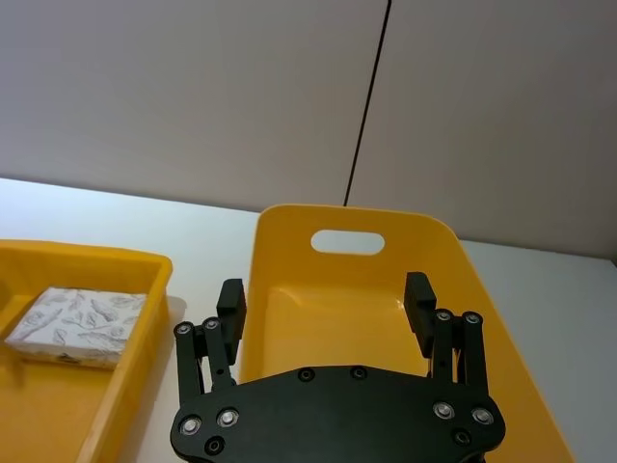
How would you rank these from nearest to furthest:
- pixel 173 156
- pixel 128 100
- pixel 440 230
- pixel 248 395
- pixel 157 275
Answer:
1. pixel 248 395
2. pixel 157 275
3. pixel 440 230
4. pixel 128 100
5. pixel 173 156

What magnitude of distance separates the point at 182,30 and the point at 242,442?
0.389m

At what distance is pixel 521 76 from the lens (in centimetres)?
37.3

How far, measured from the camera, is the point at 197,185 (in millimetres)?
514

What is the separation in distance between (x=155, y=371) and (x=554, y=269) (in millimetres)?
518

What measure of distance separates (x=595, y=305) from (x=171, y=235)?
54.3 cm

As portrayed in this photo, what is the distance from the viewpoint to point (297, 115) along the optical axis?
0.427 meters

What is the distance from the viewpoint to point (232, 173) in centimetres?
49.4

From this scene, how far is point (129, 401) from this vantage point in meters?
0.292

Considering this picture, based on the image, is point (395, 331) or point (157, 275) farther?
point (395, 331)

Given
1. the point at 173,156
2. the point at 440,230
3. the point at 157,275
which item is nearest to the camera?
the point at 157,275

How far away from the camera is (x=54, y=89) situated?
0.427 metres

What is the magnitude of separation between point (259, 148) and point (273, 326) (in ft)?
0.697

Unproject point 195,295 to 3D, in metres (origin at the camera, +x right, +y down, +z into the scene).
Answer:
(-0.127, 0.072, 0.420)

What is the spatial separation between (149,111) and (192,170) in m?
0.089

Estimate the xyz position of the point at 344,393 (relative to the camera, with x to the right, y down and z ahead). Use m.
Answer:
(0.010, 0.048, 0.111)

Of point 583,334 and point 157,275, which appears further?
point 583,334

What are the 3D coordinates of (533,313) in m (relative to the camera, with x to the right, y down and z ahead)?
(0.271, 0.100, 0.456)

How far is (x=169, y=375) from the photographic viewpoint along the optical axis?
346mm

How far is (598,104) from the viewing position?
0.382m

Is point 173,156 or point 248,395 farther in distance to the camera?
point 173,156

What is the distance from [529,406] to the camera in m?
0.241

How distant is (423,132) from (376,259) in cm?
15.3
